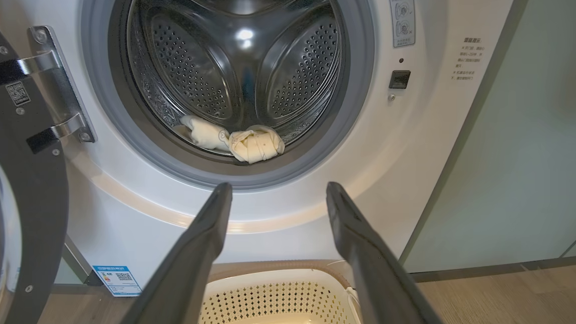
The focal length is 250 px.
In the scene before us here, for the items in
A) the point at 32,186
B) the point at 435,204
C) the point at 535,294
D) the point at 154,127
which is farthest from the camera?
the point at 535,294

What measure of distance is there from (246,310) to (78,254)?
340mm

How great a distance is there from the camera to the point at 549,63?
0.275 metres

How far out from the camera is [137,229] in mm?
393

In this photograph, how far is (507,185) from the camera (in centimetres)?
39.5

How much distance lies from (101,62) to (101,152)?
0.423 feet

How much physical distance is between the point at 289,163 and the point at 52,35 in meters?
0.311

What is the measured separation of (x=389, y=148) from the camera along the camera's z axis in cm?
34.1

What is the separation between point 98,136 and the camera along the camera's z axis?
307 mm

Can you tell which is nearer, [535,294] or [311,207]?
[311,207]

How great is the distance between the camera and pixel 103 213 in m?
0.366

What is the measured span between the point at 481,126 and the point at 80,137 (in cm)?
52.5

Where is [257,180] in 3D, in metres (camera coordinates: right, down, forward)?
(-0.046, 0.028, 0.373)

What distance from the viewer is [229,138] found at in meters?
0.414

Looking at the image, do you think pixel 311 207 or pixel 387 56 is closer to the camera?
pixel 387 56

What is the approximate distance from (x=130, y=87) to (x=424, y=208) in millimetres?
472

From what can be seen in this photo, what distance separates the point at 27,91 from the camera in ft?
0.723

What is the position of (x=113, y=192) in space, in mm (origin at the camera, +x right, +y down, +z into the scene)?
(-255, 46, 347)

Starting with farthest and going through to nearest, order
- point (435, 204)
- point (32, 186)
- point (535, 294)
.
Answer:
point (535, 294) > point (435, 204) > point (32, 186)

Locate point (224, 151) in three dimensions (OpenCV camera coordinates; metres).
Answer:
(-0.107, -0.017, 0.409)

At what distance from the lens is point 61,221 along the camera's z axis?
28.2 cm

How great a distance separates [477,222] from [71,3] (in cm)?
65.7

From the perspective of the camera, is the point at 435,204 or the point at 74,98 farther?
the point at 435,204
